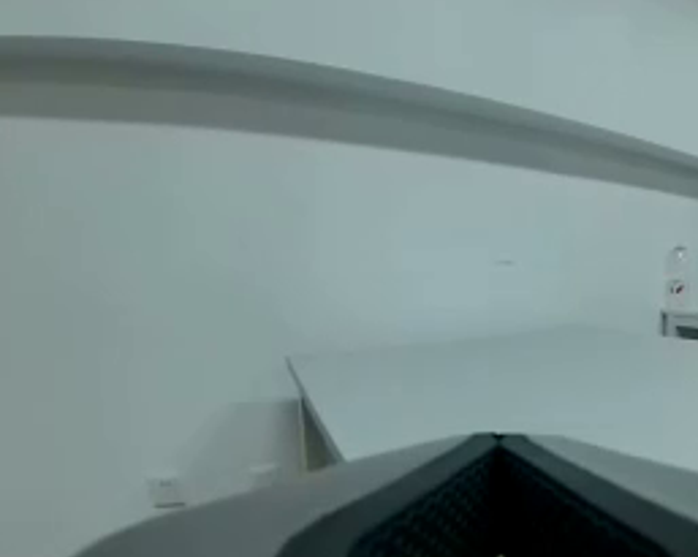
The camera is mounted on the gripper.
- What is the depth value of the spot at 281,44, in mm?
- Close to 969 millimetres.
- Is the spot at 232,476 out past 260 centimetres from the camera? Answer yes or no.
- No.
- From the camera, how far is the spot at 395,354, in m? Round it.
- Roughly 1.08 metres.
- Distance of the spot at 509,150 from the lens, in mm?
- Somewhere near 1259 millimetres.
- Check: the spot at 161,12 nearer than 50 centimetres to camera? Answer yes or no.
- No.
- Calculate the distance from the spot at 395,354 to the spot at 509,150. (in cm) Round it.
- Just about 78 centimetres.
